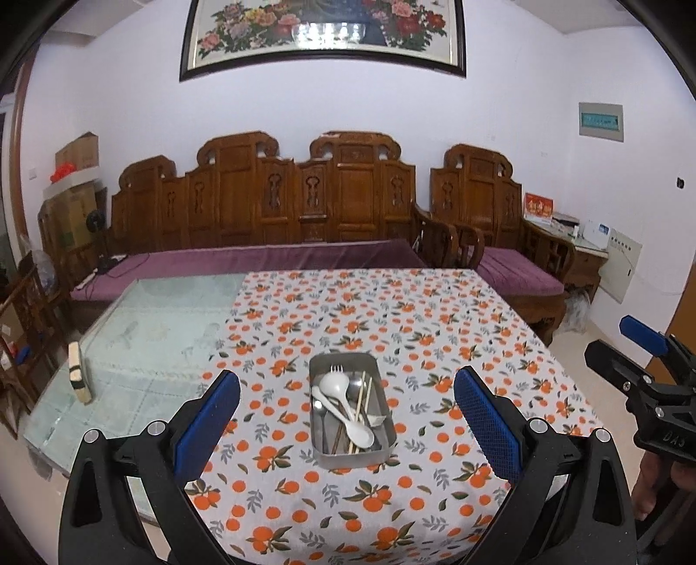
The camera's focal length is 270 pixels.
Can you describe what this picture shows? A gripper's open jaws are over a table where a tray of utensils sits on a patterned cloth, with carved wooden seats along the wall behind.
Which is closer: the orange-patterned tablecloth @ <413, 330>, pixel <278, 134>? the orange-patterned tablecloth @ <413, 330>
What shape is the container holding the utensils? It is a rectangle with rounded corners.
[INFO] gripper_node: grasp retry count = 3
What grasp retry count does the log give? 3 retries
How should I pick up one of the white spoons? Grip it by the handle and lift it gently so the other utensils stay put.
